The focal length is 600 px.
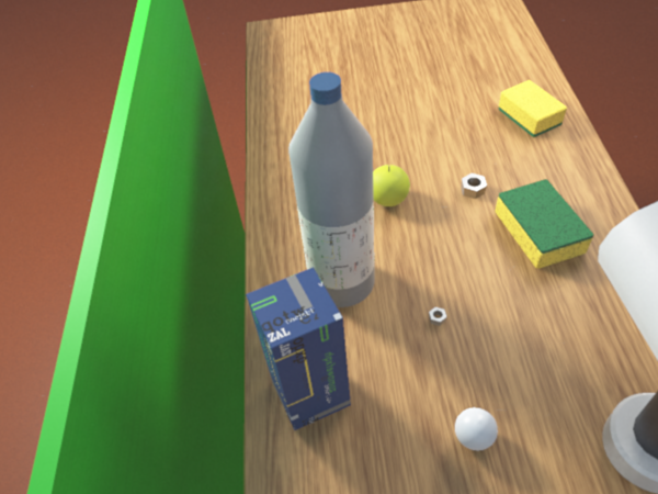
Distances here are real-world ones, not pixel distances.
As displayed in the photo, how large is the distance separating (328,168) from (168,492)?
46.8 cm

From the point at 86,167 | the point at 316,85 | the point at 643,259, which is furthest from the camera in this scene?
the point at 86,167

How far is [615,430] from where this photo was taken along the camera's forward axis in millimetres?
614

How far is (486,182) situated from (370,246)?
0.28 meters

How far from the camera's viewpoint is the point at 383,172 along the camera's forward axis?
2.810 ft

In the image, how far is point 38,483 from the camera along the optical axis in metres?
0.46

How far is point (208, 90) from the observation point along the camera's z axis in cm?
234.9

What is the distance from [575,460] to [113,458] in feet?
1.58

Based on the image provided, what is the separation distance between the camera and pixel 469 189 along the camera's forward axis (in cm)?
87.8

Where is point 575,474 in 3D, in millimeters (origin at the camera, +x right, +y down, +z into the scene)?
(257, 238, 621)

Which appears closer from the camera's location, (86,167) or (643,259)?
(643,259)

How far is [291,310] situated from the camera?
55.7 cm

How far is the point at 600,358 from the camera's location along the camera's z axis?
707 mm

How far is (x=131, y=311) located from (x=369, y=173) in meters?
0.32

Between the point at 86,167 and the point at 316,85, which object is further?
the point at 86,167

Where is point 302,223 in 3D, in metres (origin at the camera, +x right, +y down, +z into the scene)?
(-0.031, -0.027, 0.690)

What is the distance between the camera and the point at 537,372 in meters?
0.70
